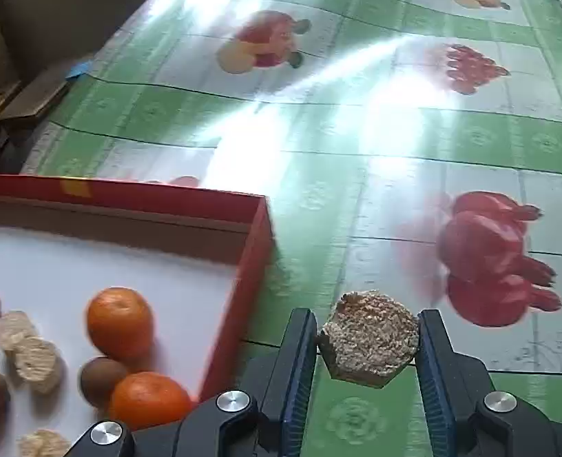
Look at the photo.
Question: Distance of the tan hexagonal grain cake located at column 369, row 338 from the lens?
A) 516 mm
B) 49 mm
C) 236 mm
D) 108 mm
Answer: D

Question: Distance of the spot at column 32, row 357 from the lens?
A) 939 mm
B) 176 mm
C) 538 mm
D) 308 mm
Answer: B

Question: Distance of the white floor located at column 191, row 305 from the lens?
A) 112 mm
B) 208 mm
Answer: B

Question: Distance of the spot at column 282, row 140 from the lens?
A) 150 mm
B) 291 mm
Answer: B

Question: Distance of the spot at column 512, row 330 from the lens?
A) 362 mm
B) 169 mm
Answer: B

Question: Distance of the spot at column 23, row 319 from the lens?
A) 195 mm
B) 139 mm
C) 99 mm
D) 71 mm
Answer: A

